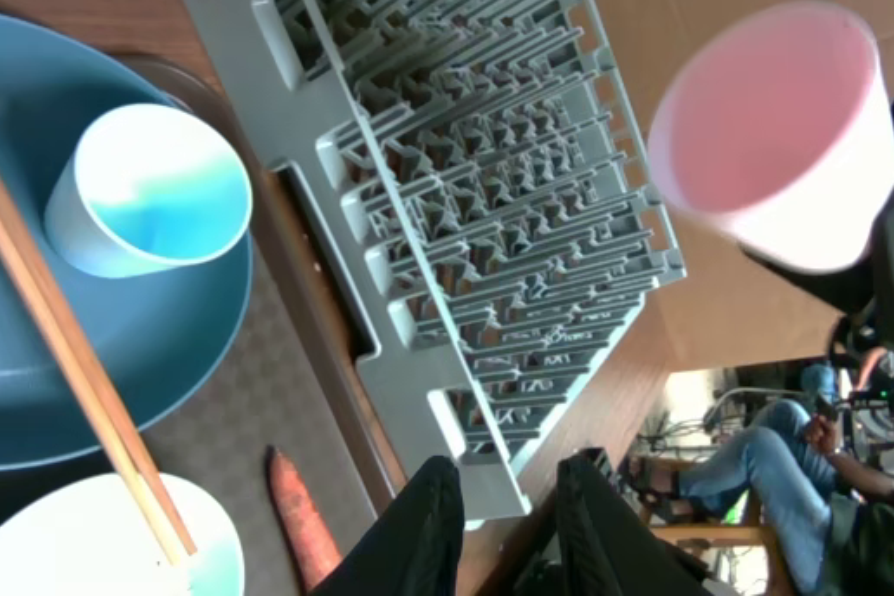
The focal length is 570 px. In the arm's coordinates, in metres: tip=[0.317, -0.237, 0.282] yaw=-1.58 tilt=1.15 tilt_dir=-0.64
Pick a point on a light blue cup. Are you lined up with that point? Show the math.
Light blue cup: at (149, 203)
Going straight down, the gripper lands at: (3, 492)
Error right in the image ≈ 0.018 m
Error up in the image ≈ 0.149 m
Image right, in the arm's axes = (cos(yaw), sin(yaw)) = (cos(-1.58), sin(-1.58)) = (-0.009, -1.000)
Image up, in the arm's axes = (-sin(yaw), cos(yaw)) = (1.000, -0.009)
Move = error right · image right + error up · image up = 0.018 · (-0.009, -1.000) + 0.149 · (1.000, -0.009) = (0.149, -0.019) m
Target = tip + move = (0.317, -0.237) + (0.149, -0.019) = (0.466, -0.256) m
Distance to move = √(0.149² + (-0.019)²) = 0.150 m
Lined up (within 0.02 m)? 0.150 ≥ 0.02, so no
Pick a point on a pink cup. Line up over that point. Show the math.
Pink cup: at (773, 155)
Going straight down, the gripper lands at: (3, 492)
Error right in the image ≈ 0.085 m
Error up in the image ≈ 0.097 m
Image right, in the arm's axes = (cos(yaw), sin(yaw)) = (cos(-1.58), sin(-1.58)) = (-0.009, -1.000)
Image up, in the arm's axes = (-sin(yaw), cos(yaw)) = (1.000, -0.009)
Move = error right · image right + error up · image up = 0.085 · (-0.009, -1.000) + 0.097 · (1.000, -0.009) = (0.096, -0.086) m
Target = tip + move = (0.317, -0.237) + (0.096, -0.086) = (0.413, -0.323) m
Distance to move = √(0.096² + (-0.086)²) = 0.129 m
Already lined up (within 0.02 m)? 0.129 ≥ 0.02, so no
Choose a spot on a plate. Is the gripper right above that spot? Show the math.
Plate: at (32, 84)
Going straight down, the gripper lands at: (3, 492)
Error right in the image ≈ -0.046 m (measured parallel to the ground, though from here the point appears right of the landing spot)
Error up in the image ≈ 0.188 m
Image right, in the arm's axes = (cos(yaw), sin(yaw)) = (cos(-1.58), sin(-1.58)) = (-0.009, -1.000)
Image up, in the arm's axes = (-sin(yaw), cos(yaw)) = (1.000, -0.009)
Move = error right · image right + error up · image up = -0.046 · (-0.009, -1.000) + 0.188 · (1.000, -0.009) = (0.188, 0.044) m
Target = tip + move = (0.317, -0.237) + (0.188, 0.044) = (0.505, -0.193) m
Distance to move = √(0.188² + 0.044²) = 0.193 m
Lined up (within 0.02 m)? 0.193 ≥ 0.02, so no
